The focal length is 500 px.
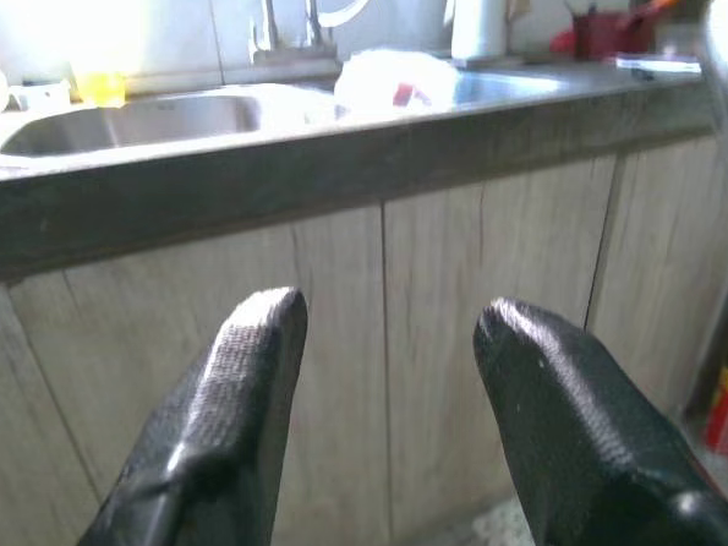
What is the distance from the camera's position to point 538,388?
0.077 metres

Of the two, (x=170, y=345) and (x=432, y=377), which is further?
(x=432, y=377)

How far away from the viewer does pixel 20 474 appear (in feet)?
1.746

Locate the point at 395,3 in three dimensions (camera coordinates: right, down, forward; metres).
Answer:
(0.066, -0.565, 1.031)

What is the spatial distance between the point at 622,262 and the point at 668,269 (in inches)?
5.70

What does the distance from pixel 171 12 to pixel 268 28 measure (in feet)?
0.593

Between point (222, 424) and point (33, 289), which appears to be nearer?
point (222, 424)

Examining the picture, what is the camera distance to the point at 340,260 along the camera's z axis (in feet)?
1.913

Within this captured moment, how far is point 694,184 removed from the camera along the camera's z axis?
839 mm

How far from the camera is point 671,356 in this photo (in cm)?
104.9

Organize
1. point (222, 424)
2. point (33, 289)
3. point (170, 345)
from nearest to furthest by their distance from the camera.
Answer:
point (222, 424) < point (33, 289) < point (170, 345)

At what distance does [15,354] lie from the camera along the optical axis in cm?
47.5

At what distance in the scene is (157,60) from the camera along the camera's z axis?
0.888 metres

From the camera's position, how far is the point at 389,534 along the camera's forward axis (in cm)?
86.9

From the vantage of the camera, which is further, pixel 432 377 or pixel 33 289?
pixel 432 377

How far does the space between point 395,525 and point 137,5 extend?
39.45 inches

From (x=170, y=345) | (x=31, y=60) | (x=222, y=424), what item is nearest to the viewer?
(x=222, y=424)

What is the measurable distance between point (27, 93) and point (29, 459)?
0.564 m

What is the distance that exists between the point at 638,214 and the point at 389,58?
0.466 metres

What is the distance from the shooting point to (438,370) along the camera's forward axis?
0.740m

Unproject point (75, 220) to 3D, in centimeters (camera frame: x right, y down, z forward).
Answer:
(-25.5, -4.6, 43.4)

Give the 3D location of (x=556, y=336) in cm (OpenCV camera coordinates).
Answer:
(3.1, 1.0, 8.0)

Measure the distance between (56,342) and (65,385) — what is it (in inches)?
2.07
